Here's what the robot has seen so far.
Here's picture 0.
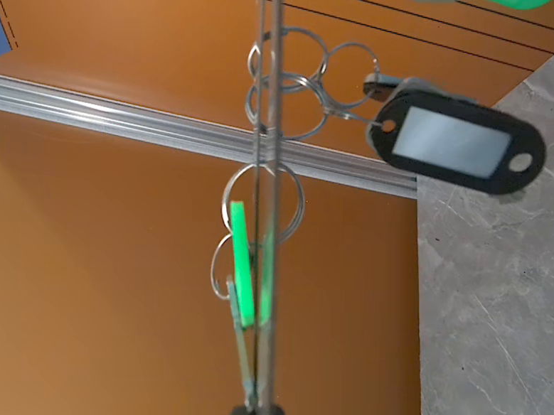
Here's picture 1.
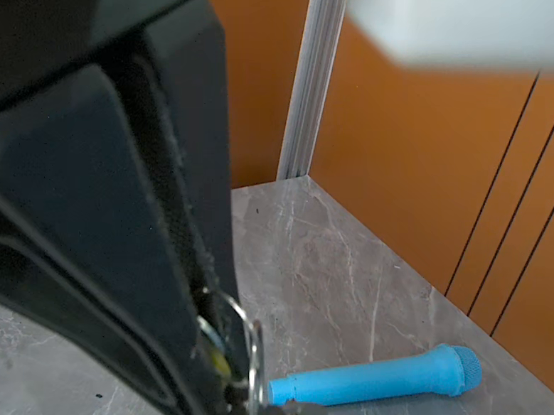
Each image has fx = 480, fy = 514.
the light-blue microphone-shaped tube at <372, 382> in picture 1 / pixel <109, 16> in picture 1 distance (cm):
50.2
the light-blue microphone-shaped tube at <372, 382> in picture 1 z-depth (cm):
51.3
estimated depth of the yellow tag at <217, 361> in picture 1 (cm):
9.7
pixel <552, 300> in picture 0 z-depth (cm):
57.5
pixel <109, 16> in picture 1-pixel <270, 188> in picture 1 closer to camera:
pixel <109, 16> in picture 1
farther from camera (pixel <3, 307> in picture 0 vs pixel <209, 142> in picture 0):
pixel <209, 142> in picture 0
